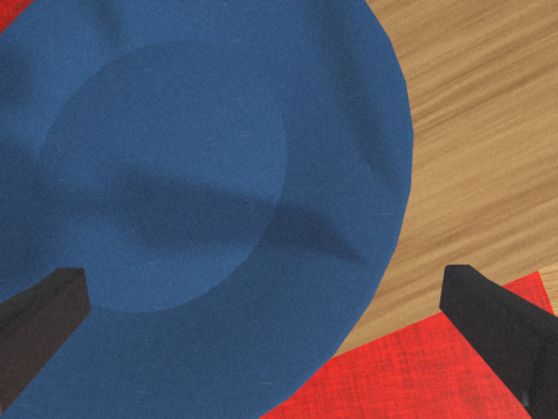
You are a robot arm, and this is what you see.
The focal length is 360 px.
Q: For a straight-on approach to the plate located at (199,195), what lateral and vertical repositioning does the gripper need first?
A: Approximately 0.035 m to the left and 0.008 m up.
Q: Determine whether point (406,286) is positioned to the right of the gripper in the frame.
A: Yep.
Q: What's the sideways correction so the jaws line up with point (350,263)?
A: Around 0.033 m to the right.
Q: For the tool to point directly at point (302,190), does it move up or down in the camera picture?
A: That's a move up.
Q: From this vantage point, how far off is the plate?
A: Maybe 0.183 m.
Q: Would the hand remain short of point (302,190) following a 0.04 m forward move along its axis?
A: Yep.
